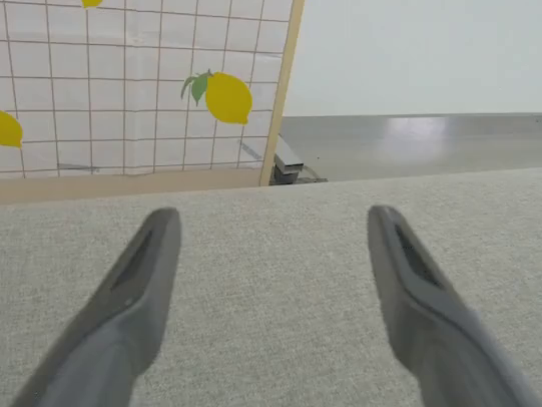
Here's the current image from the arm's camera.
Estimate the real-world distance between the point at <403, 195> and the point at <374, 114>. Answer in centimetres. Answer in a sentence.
The estimated distance from the point at <374, 114> to the point at <403, 195> is 87.9 centimeters.

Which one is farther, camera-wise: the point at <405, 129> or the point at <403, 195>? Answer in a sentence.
Comparing how far the point at <405, 129> and the point at <403, 195> are from the camera, the farther is the point at <405, 129>.

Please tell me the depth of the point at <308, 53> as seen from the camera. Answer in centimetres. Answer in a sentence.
The point at <308, 53> appears at a camera distance of 100.8 centimeters.

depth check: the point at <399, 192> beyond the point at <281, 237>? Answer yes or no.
yes

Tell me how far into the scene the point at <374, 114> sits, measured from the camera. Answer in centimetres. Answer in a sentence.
Looking through the camera, the point at <374, 114> is about 117.4 centimeters away.

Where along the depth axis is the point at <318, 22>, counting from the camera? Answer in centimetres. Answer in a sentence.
The camera is separated from the point at <318, 22> by 97.8 centimeters.

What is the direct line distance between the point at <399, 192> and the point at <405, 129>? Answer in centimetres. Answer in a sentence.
The vector from the point at <399, 192> to the point at <405, 129> has a length of 103.8 centimeters.

